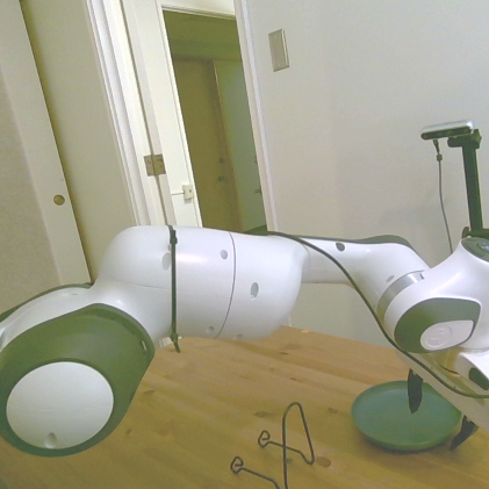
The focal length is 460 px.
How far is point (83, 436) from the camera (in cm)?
33.5
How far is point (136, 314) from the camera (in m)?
0.39
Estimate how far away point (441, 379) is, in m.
0.67
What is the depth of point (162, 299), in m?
0.39
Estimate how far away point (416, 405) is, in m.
0.76
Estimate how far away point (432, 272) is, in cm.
54.3
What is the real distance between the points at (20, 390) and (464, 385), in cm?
53.9
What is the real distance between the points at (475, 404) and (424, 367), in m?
0.09
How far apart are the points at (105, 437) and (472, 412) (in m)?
0.49
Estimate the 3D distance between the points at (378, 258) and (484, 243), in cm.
13.1
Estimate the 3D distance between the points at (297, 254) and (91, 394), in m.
0.25
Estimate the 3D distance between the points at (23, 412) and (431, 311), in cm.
39.6
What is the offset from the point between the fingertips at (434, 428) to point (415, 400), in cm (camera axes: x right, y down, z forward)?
-3.1, -4.4, 0.3
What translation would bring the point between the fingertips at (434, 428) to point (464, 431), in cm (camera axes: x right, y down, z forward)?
2.2, -2.1, -7.1
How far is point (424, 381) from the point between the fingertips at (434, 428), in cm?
8.2
